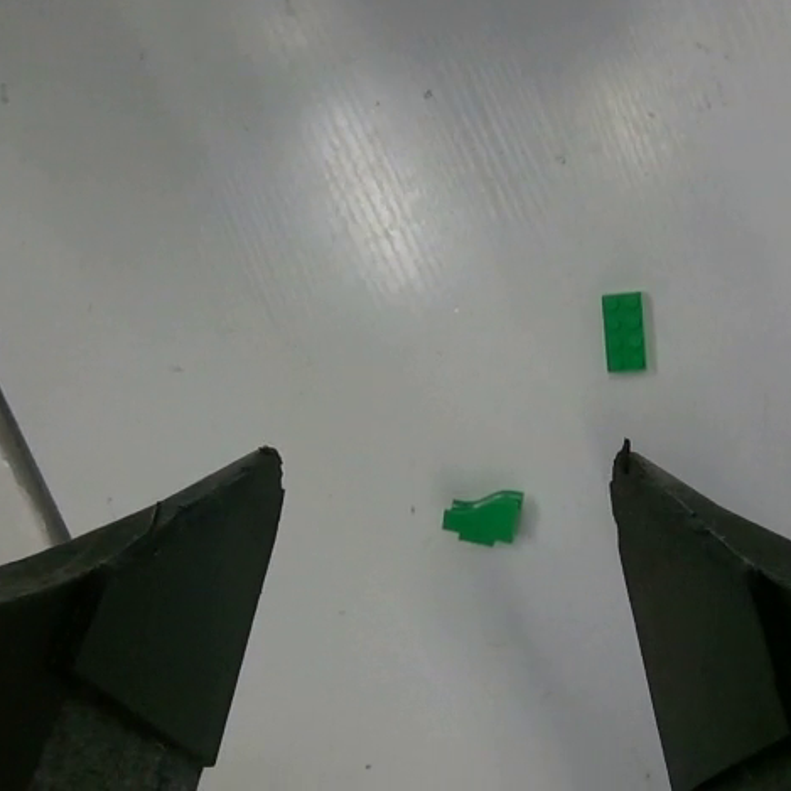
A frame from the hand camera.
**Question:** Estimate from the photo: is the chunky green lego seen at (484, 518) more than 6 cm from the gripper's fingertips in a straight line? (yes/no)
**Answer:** yes

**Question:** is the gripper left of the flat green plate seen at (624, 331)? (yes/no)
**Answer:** yes

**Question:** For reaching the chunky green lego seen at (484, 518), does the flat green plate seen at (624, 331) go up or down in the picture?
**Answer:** down

